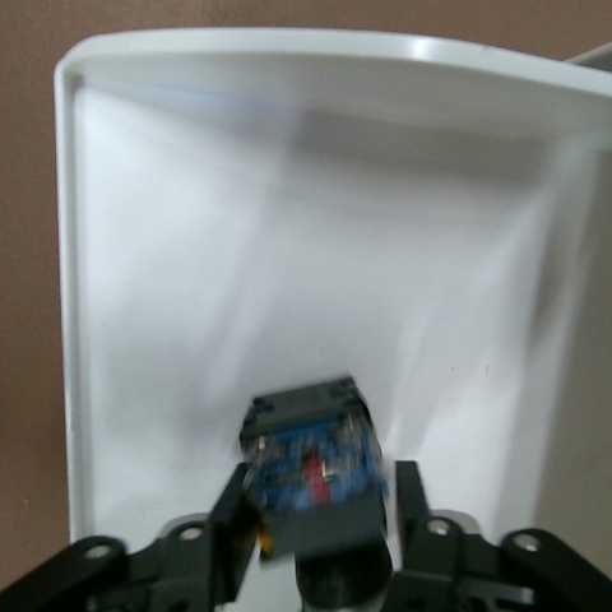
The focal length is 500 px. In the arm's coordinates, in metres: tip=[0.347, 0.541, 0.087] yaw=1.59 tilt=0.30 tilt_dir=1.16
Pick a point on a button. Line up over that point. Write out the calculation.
Button: pixel (316, 467)
Going straight down, the gripper lands at: (327, 487)
Offset right in the picture ≈ -0.004 m
Offset up in the picture ≈ 0.010 m
Picture right, in the arm's axes = (cos(yaw), sin(yaw)) = (cos(1.59), sin(1.59)) = (-0.019, 1.000)
Picture up, in the arm's axes = (-sin(yaw), cos(yaw)) = (-1.000, -0.019)
Move = offset right × picture right + offset up × picture up = -0.004 × (-0.019, 1.000) + 0.010 × (-1.000, -0.019) = (-0.010, -0.004) m
Goal = tip + move = (0.347, 0.541) + (-0.010, -0.004) = (0.337, 0.537) m
Length of the move = √((-0.010)² + (-0.004)²) = 0.011 m
Already lined up (within 0.02 m)? 0.011 < 0.02, so yes
